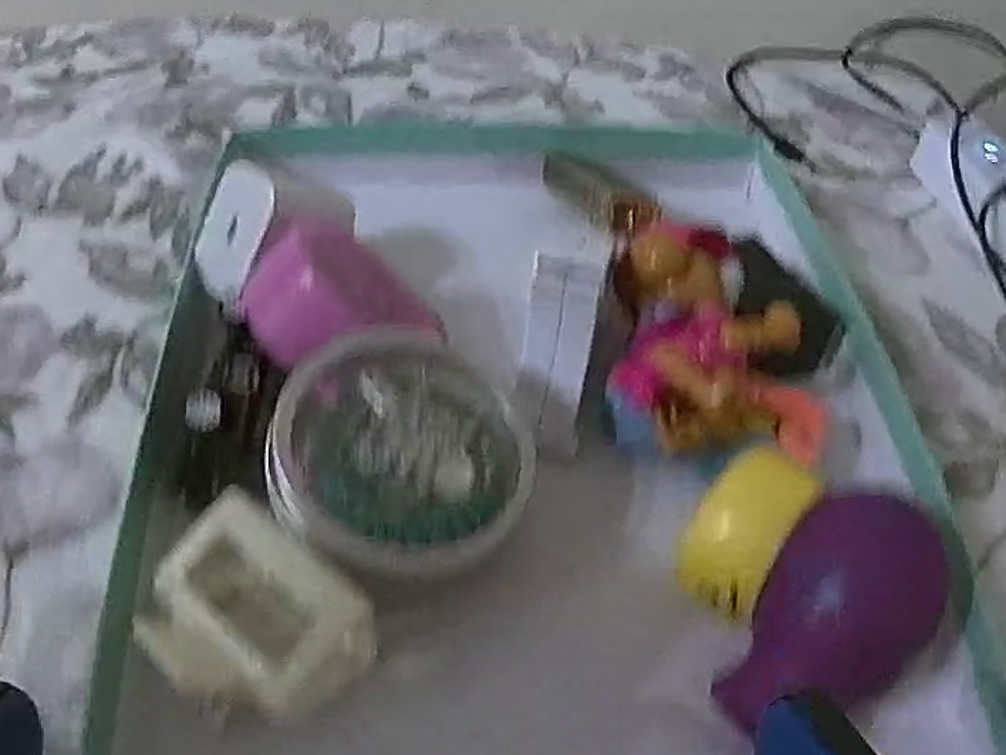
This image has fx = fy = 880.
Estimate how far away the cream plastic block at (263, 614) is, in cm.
21.3
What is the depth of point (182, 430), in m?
0.26
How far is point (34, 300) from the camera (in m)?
0.33
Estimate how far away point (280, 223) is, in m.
0.27
